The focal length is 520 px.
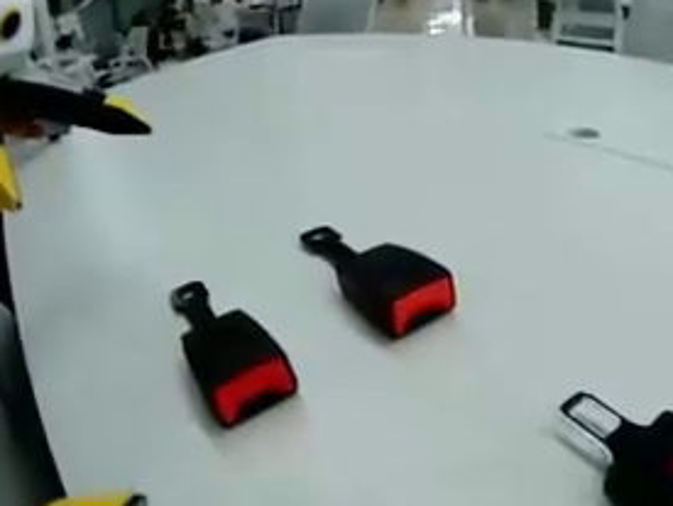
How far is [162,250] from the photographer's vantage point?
18.10 inches

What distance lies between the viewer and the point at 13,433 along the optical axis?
0.29 meters

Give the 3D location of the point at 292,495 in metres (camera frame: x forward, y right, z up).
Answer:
(0.222, -0.023, -0.112)

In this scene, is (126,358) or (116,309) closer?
(126,358)

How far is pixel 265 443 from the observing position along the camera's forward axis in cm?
25.2

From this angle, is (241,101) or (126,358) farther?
(241,101)

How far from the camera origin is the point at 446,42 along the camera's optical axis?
1244 mm

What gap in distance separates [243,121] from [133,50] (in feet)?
18.13

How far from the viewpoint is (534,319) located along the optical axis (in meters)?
0.30

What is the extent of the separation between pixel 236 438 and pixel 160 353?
0.10 m

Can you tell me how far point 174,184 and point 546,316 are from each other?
1.518 ft

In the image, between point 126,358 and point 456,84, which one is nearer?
point 126,358

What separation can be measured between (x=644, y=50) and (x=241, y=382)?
3.729 ft

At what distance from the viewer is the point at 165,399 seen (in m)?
0.29

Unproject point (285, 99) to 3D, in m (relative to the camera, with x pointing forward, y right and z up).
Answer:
(0.903, -0.097, 0.277)

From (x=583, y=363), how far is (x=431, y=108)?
20.74 inches

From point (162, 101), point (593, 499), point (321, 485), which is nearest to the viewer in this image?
point (593, 499)

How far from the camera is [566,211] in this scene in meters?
0.41

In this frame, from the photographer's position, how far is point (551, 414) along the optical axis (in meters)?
0.23

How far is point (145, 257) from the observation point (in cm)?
45.2

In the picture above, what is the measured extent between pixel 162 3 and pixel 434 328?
690.2cm

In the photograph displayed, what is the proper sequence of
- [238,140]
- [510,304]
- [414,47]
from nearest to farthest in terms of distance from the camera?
[510,304], [238,140], [414,47]

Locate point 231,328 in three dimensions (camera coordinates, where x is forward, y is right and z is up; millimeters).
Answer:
(295, -62, -43)
